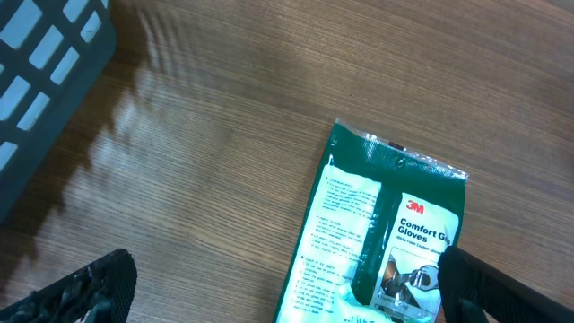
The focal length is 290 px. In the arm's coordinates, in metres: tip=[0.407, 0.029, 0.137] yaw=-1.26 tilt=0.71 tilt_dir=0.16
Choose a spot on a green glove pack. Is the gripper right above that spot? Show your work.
Green glove pack: at (383, 219)
Spot straight below the gripper: (263, 246)
Error right in the picture ≈ 0.098 m
Error up in the picture ≈ 0.023 m
Picture right, in the arm's axes = (cos(yaw), sin(yaw)) = (cos(-1.26), sin(-1.26)) = (0.306, -0.952)
Picture up, in the arm's axes = (-sin(yaw), cos(yaw)) = (0.952, 0.306)
Move = error right · picture right + error up · picture up = 0.098 · (0.306, -0.952) + 0.023 · (0.952, 0.306) = (0.052, -0.086) m
Goal = tip + move = (0.407, 0.029) + (0.052, -0.086) = (0.459, -0.057) m
Distance to move = √(0.052² + (-0.086)²) = 0.100 m
Lined up (within 0.02 m)? 0.100 ≥ 0.02, so no
